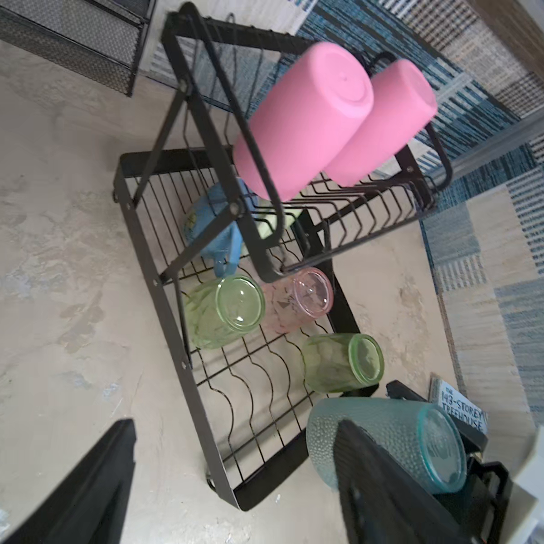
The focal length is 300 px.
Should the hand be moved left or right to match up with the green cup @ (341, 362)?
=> To reach the green cup @ (341, 362), the hand has to go right.
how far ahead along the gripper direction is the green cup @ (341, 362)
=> Looking down the gripper's axis, the fingertips are behind the green cup @ (341, 362) by 9.8in.
